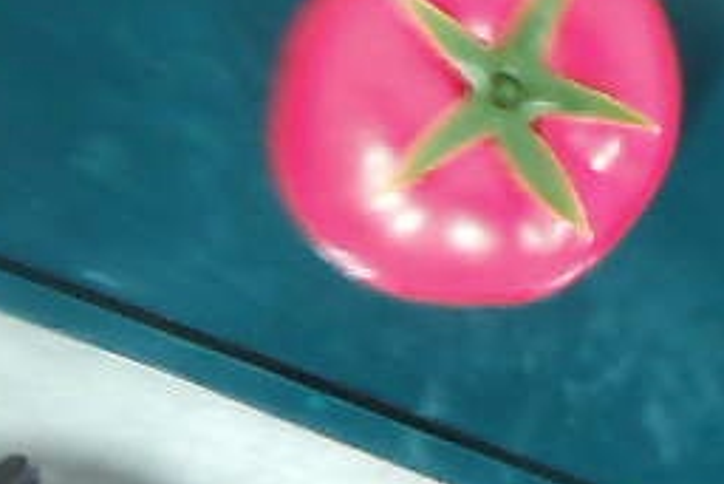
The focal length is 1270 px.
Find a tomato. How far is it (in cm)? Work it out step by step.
Pixel: (476, 86)
Edge pixels: (289, 37), (659, 178)
Span in pixels = √((659 - 289)² + (178 - 37)²) = 396 px
True span ≈ 7.7 cm
Depth = focal length × true span / span in pixels = 1270 × 7.7 / 396 = 24.7 cm
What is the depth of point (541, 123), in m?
0.24
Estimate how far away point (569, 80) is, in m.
0.23
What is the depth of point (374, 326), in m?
0.30
